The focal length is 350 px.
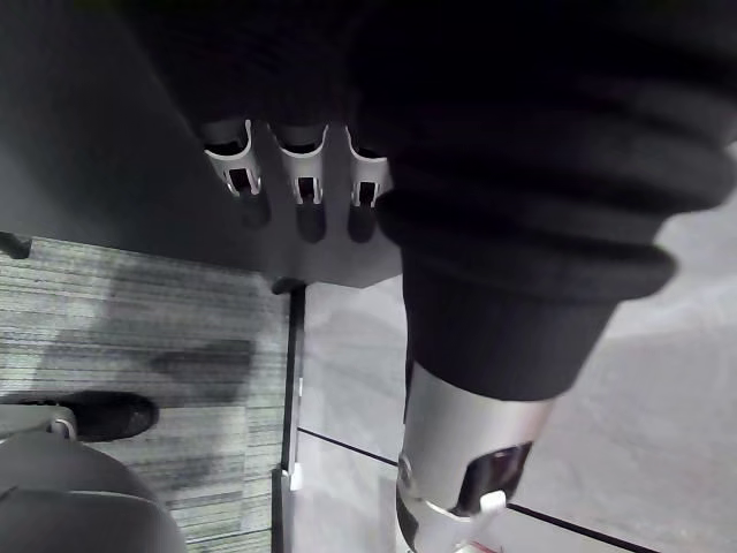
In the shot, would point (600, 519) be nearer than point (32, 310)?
Yes

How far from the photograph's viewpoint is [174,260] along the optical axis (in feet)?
2.031

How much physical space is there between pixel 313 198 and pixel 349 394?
44.2 cm

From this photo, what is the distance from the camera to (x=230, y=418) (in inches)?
25.24

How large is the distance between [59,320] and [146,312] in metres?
0.111

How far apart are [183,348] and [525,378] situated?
66.7 cm

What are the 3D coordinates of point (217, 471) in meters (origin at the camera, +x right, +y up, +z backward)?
(-0.290, -0.330, -0.619)

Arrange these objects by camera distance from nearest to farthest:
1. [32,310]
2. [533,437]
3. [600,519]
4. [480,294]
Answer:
1. [480,294]
2. [533,437]
3. [600,519]
4. [32,310]

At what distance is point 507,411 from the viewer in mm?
77

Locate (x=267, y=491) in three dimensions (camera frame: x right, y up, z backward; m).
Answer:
(-0.213, -0.390, -0.661)

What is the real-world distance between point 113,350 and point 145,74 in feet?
1.754

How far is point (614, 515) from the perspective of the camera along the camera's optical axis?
21.9cm

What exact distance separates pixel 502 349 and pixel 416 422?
0.041 metres

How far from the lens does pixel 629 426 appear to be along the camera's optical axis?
21.6cm

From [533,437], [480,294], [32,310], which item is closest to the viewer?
[480,294]

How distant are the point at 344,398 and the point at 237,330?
0.259m

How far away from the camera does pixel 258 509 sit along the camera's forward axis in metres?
0.648

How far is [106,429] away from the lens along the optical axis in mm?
527

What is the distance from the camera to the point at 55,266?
0.524 m

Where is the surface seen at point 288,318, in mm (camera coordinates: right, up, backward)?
(-191, -66, -726)

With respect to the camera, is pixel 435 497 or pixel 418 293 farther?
pixel 435 497

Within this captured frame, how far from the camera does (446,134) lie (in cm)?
4.8
